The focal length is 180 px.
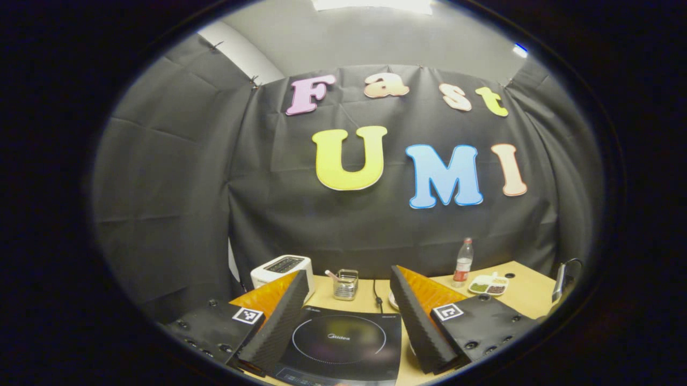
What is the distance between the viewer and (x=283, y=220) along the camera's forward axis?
0.770 meters

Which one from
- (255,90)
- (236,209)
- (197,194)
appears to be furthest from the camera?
(255,90)

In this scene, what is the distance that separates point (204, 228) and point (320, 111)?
0.921 m

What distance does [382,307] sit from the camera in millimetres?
462

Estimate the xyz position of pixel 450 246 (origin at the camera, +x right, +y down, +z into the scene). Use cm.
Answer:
(48.4, 26.1, 63.9)

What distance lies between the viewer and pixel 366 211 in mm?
720

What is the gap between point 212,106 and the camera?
683 millimetres

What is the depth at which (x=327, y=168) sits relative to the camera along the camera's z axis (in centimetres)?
76.0

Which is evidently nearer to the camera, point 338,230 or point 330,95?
point 338,230

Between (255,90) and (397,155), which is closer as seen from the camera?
(397,155)

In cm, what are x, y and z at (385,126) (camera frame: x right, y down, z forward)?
(20.3, -38.9, 76.6)

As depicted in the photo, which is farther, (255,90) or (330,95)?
(255,90)

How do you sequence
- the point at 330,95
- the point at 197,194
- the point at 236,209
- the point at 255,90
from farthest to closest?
the point at 255,90
the point at 330,95
the point at 236,209
the point at 197,194

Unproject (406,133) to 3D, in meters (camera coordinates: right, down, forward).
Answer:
(0.302, -0.339, 0.737)

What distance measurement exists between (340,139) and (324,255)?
62.3cm

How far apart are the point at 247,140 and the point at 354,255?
91.9 cm

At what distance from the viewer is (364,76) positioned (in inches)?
35.13

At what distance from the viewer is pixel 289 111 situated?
903mm

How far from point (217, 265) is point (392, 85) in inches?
58.49

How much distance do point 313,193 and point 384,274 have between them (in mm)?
535

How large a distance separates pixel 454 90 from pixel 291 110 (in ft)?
3.553

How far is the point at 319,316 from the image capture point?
364mm

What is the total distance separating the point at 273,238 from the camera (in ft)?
2.552
